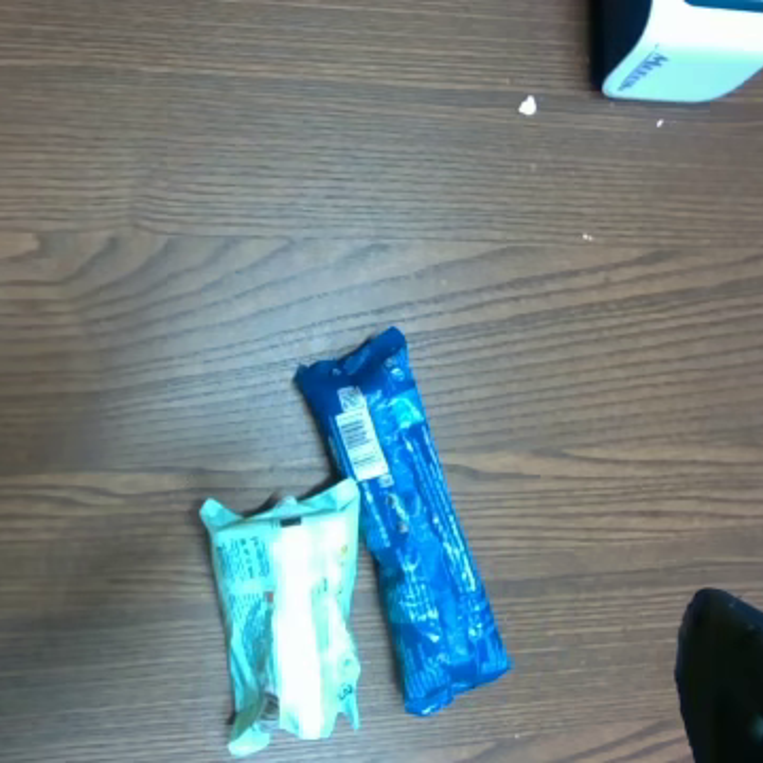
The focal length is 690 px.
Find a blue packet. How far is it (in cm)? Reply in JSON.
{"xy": [357, 388], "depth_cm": 35.2}
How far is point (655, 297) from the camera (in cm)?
41.7
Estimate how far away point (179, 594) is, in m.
0.36
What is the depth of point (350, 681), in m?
0.34
